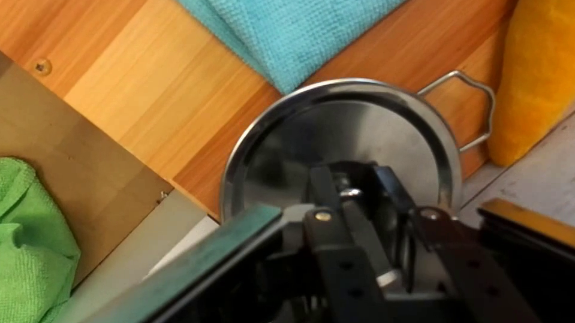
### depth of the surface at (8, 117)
Approximately 28 centimetres.

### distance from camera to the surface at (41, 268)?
Approximately 27 centimetres.

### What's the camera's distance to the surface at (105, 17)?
Approximately 18 centimetres.

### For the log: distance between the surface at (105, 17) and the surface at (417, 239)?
Approximately 15 centimetres.

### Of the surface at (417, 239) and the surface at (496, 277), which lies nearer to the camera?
The surface at (496, 277).

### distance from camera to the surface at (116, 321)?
Approximately 8 centimetres.

